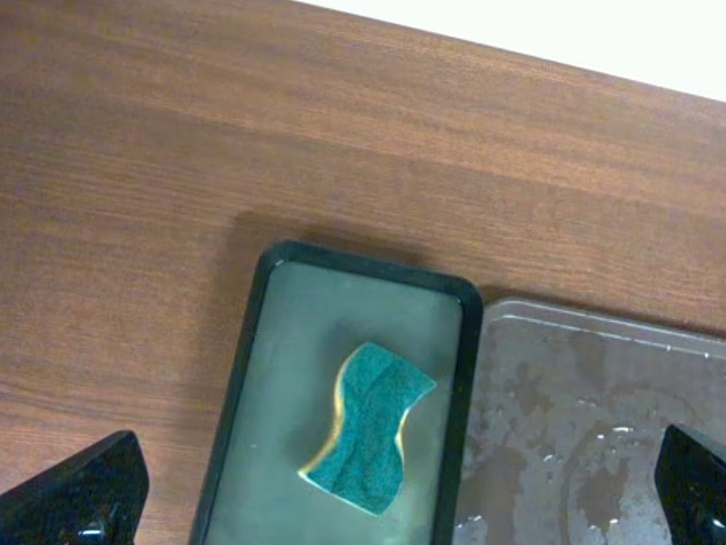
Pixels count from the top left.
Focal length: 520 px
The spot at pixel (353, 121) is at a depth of 0.51 m.
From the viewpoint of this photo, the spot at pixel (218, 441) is 0.40 m away.
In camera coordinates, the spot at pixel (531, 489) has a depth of 0.43 m.
